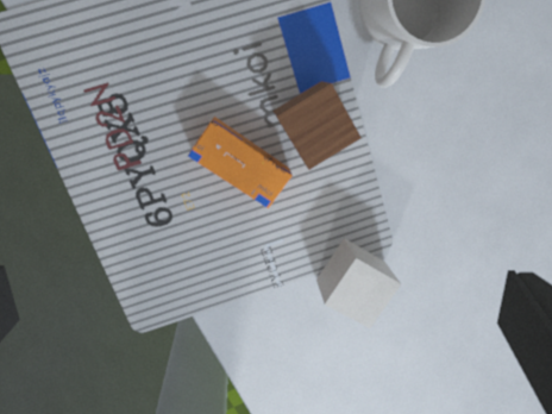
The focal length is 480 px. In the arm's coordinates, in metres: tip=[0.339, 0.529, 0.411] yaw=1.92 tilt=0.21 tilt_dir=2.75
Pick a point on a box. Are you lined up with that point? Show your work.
Box: at (240, 162)
Spot straight below the gripper: (245, 116)
Error right in the picture: about -0.005 m
Error up in the picture: about -0.035 m
Picture right, in the arm's axes = (cos(yaw), sin(yaw)) = (cos(1.92), sin(1.92)) = (-0.342, 0.940)
Picture up, in the arm's axes = (-sin(yaw), cos(yaw)) = (-0.940, -0.342)
Move = error right * picture right + error up * picture up = -0.005 * (-0.342, 0.940) + (-0.035) * (-0.940, -0.342) = (0.035, 0.007) m
New position = tip + move = (0.339, 0.529) + (0.035, 0.007) = (0.374, 0.536) m
Length of the move = sqrt(0.035^2 + 0.007^2) = 0.036 m
Lined up (within 0.02 m)? 0.036 >= 0.02, so no
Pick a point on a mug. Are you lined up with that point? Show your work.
Mug: at (421, 0)
Spot straight below the gripper: (245, 116)
Error right in the picture: about 0.158 m
Error up in the picture: about 0.102 m
Picture right, in the arm's axes = (cos(yaw), sin(yaw)) = (cos(1.92), sin(1.92)) = (-0.342, 0.940)
Picture up, in the arm's axes = (-sin(yaw), cos(yaw)) = (-0.940, -0.342)
Move = error right * picture right + error up * picture up = 0.158 * (-0.342, 0.940) + 0.102 * (-0.940, -0.342) = (-0.150, 0.114) m
New position = tip + move = (0.339, 0.529) + (-0.150, 0.114) = (0.189, 0.643) m
Length of the move = sqrt((-0.150)^2 + 0.114^2) = 0.188 m
Lined up (within 0.02 m)? 0.188 >= 0.02, so no
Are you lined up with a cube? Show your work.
Cube: at (318, 124)
Spot straight below the gripper: (245, 116)
Error right in the picture: about 0.058 m
Error up in the picture: about -0.001 m
Picture right, in the arm's axes = (cos(yaw), sin(yaw)) = (cos(1.92), sin(1.92)) = (-0.342, 0.940)
Picture up, in the arm's axes = (-sin(yaw), cos(yaw)) = (-0.940, -0.342)
Move = error right * picture right + error up * picture up = 0.058 * (-0.342, 0.940) + (-0.001) * (-0.940, -0.342) = (-0.019, 0.055) m
New position = tip + move = (0.339, 0.529) + (-0.019, 0.055) = (0.320, 0.584) m
Length of the move = sqrt((-0.019)^2 + 0.055^2) = 0.058 m
Lined up (within 0.02 m)? 0.058 >= 0.02, so no
